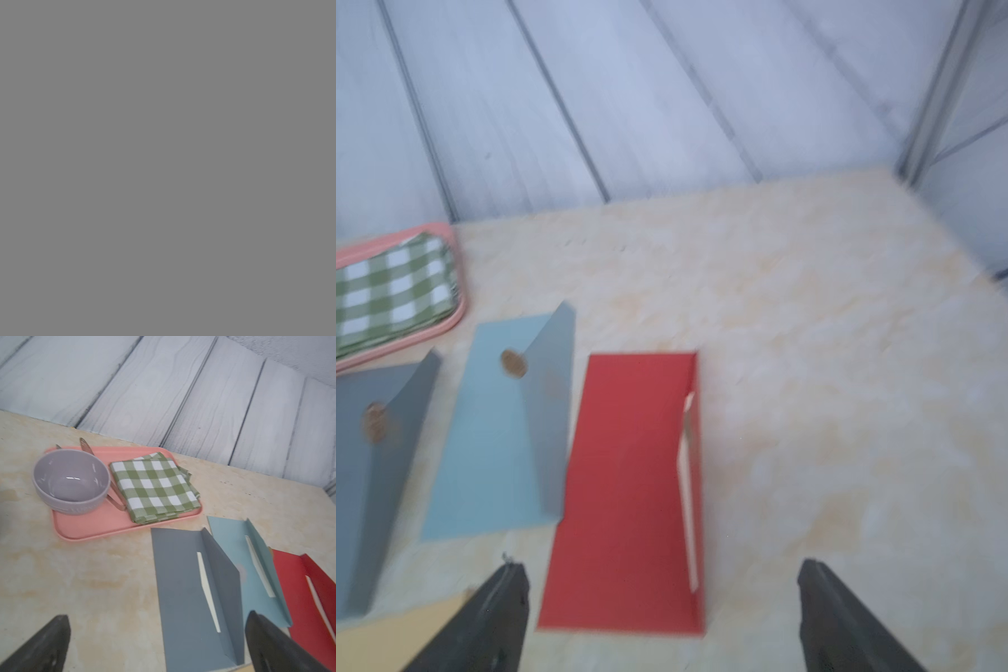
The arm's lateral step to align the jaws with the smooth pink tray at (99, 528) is 9 cm to the left.
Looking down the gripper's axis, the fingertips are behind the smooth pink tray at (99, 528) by 22 cm.
